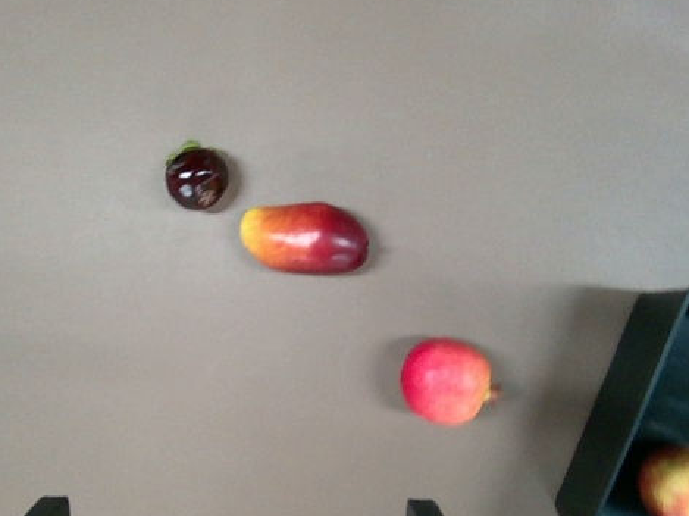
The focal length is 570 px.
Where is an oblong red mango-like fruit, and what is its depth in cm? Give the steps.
Location: (304, 240)
Edge pixels: (241, 238), (369, 238)
Apparent size = 369 - 241 = 128 px
True size ≈ 11.8 cm
Distance = focal length * true size / apparent size = 570 * 11.8 / 128 = 52.5 cm
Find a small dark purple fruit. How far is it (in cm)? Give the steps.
Location: (194, 178)
Edge pixels: (166, 170), (227, 187)
Apparent size = sqrt((227 - 166)^2 + (187 - 170)^2) = 63 px
True size ≈ 6.0 cm
Distance = focal length * true size / apparent size = 570 * 6.0 / 63 = 54.3 cm
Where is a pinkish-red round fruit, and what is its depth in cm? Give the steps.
Location: (445, 381)
Edge pixels: (415, 345), (476, 415)
Apparent size = sqrt((476 - 415)^2 + (415 - 345)^2) = 93 px
True size ≈ 7.8 cm
Distance = focal length * true size / apparent size = 570 * 7.8 / 93 = 47.8 cm
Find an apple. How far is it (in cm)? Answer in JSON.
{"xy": [688, 494], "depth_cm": 45.4}
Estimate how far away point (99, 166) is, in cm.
60.2
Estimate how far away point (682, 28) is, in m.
0.484
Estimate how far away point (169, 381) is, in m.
0.608
